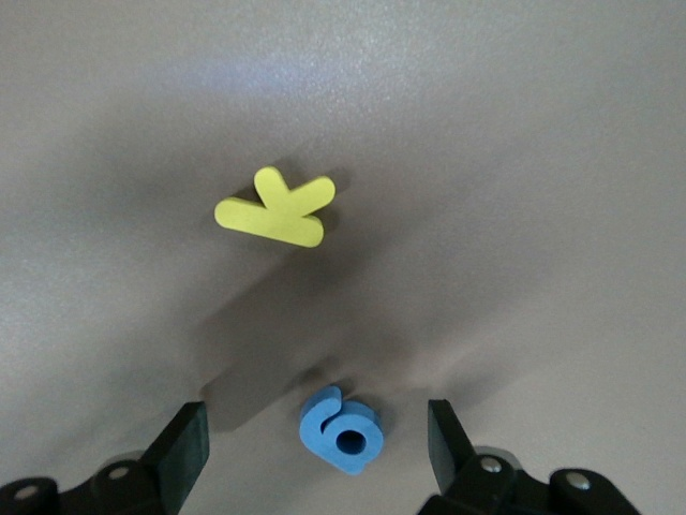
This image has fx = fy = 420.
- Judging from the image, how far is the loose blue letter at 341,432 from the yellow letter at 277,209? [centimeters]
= 8.3
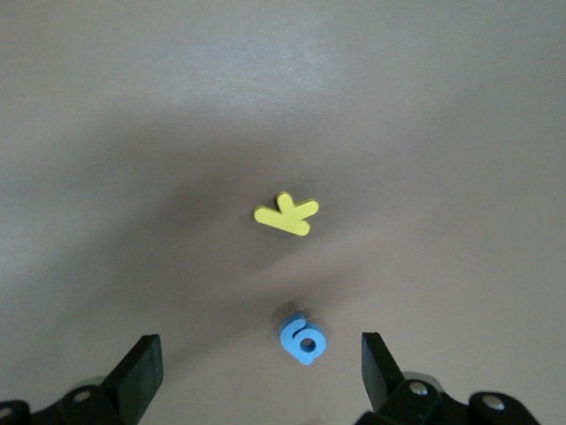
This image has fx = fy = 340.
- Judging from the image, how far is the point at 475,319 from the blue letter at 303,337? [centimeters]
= 12.8
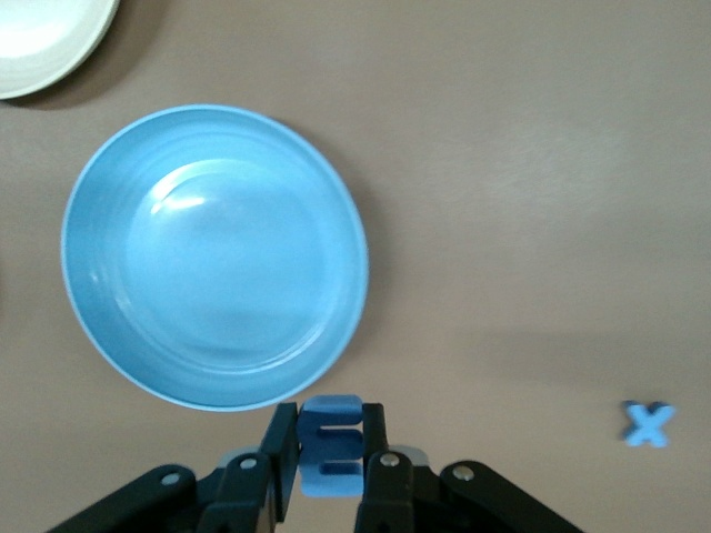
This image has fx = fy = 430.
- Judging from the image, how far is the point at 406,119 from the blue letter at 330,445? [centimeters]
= 21.0
